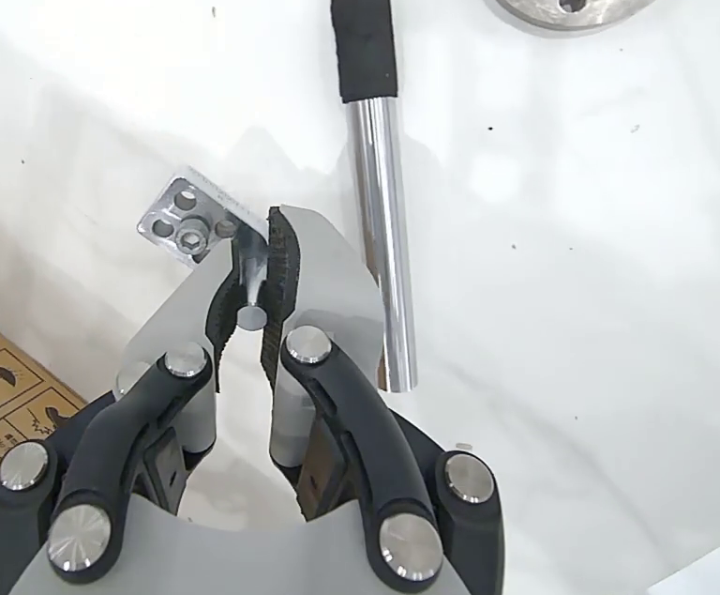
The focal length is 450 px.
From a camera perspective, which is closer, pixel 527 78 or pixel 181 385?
pixel 181 385

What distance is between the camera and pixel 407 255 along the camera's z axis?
0.529 feet

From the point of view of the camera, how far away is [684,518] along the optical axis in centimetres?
18.0

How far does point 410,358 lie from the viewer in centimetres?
17.0

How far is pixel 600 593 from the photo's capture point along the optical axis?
19.9 centimetres

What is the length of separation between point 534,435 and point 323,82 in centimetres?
14.7

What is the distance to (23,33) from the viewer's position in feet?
0.537

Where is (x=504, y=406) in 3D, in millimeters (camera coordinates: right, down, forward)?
(49, 39, 180)

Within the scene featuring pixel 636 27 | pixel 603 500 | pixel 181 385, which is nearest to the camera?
pixel 181 385

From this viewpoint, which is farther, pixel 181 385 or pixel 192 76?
pixel 192 76

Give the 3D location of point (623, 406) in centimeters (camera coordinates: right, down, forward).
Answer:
(8.5, 3.6, 17.1)

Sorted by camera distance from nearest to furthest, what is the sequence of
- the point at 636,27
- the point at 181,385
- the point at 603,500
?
the point at 181,385 < the point at 636,27 < the point at 603,500

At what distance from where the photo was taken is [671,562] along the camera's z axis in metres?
0.187

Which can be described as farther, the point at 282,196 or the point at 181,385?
the point at 282,196

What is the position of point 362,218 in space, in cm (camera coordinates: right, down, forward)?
(-0.1, -2.6, 15.3)

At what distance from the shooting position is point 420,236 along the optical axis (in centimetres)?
16.4

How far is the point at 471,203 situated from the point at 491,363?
5.8 centimetres

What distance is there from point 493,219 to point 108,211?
0.533 ft

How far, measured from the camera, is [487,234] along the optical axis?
159 mm

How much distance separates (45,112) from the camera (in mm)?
176

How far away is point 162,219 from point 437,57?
3.95 inches

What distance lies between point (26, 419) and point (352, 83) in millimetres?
219
